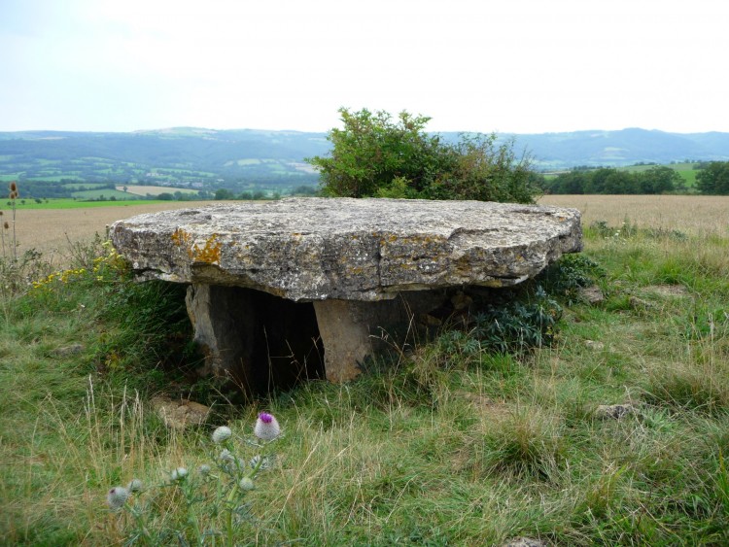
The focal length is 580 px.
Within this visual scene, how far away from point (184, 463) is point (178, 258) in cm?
225

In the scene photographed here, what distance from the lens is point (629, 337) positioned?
575cm

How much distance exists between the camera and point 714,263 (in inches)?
293

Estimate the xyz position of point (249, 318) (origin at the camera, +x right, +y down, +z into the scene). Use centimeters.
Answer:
(-141, 55, 715)

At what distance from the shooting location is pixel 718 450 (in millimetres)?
3414

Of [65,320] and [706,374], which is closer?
[706,374]

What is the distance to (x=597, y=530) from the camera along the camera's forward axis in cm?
299

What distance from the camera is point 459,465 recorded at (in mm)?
3736

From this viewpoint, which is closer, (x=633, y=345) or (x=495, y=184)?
(x=633, y=345)

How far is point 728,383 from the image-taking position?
426 cm

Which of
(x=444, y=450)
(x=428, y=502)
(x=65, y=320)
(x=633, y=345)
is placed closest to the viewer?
(x=428, y=502)

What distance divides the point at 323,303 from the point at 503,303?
6.27ft

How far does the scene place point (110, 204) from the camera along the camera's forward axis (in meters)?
39.0

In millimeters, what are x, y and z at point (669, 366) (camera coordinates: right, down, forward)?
(2397, 734, 4598)

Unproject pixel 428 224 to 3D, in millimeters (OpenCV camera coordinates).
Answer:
(608, -464, 5582)

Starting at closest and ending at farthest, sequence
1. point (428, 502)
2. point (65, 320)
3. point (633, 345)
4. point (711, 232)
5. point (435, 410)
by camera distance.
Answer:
1. point (428, 502)
2. point (435, 410)
3. point (633, 345)
4. point (65, 320)
5. point (711, 232)

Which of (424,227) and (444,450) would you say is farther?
(424,227)

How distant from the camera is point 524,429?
3.72 m

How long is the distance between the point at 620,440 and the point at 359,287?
2398 mm

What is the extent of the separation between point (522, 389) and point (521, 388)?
0.19ft

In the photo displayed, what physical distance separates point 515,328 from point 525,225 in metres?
1.15

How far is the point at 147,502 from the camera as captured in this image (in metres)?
2.99

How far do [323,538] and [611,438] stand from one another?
2072mm
